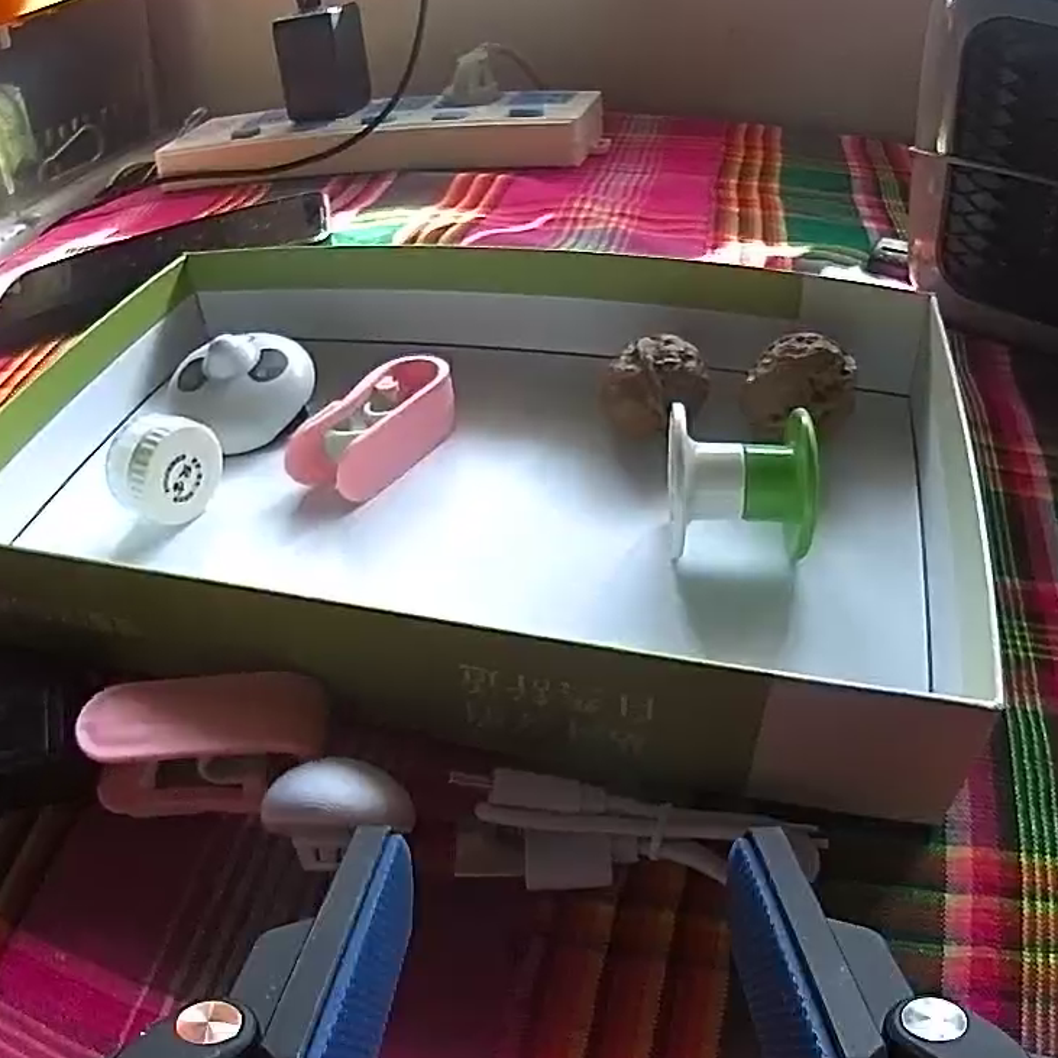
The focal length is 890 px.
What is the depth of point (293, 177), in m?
0.432
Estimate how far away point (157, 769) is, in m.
0.153
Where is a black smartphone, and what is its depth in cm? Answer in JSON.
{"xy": [57, 298], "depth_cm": 31.8}
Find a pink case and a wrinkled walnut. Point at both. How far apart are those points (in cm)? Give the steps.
Pink case: pixel (419, 423), depth ≈ 22.4 cm
Wrinkled walnut: pixel (659, 371), depth ≈ 21.6 cm
Difference in the image plane ≈ 6.2 cm
Depth difference = 22.4 − 21.6 = 0.8 cm
Straight-line distance = √(difference in the image plane² + depth difference²) = √(6.2² + 0.8²) = 6.3 cm
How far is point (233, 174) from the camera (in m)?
0.431
